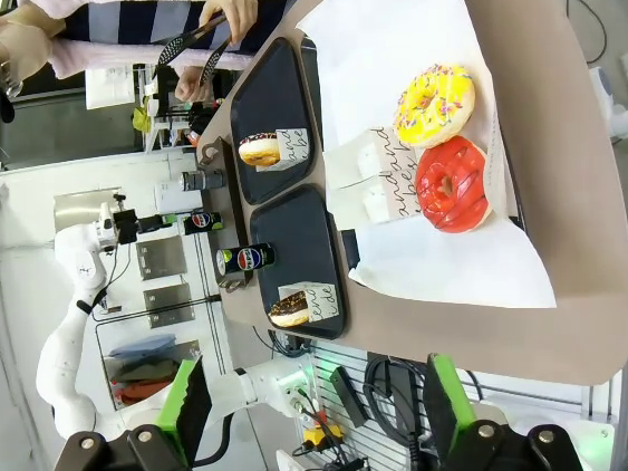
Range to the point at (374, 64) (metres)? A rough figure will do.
0.46 metres

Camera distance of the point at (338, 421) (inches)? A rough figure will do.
39 inches

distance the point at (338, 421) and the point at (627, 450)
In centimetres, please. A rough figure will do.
76 centimetres

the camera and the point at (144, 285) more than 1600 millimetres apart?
yes

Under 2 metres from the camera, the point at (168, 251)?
no

